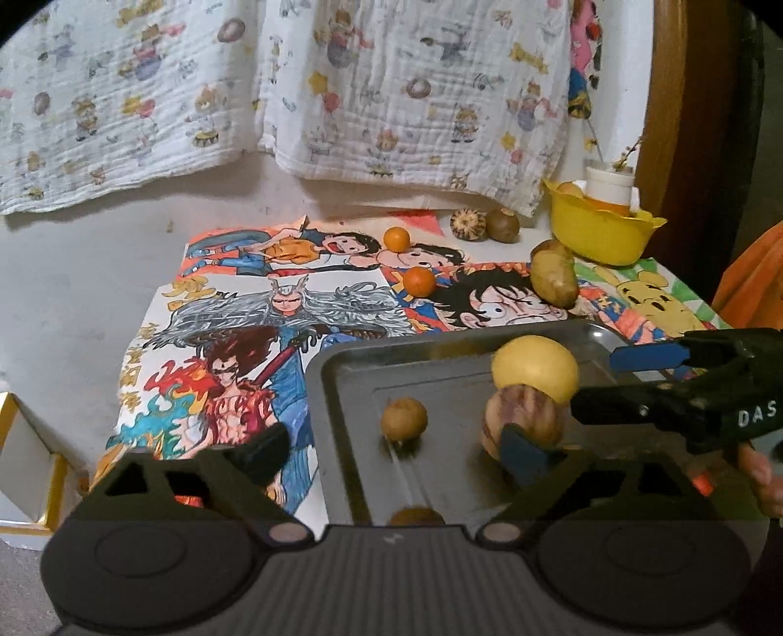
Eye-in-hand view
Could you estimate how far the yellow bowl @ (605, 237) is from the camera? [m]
0.461
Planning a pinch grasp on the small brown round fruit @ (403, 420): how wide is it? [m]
0.028
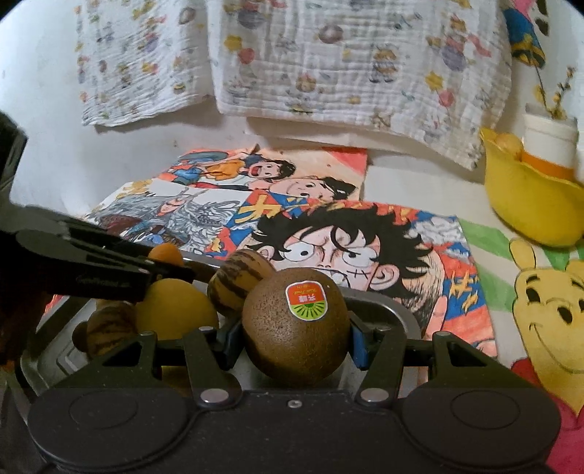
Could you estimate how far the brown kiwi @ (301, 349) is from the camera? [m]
0.103
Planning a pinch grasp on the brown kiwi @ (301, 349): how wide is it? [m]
0.045
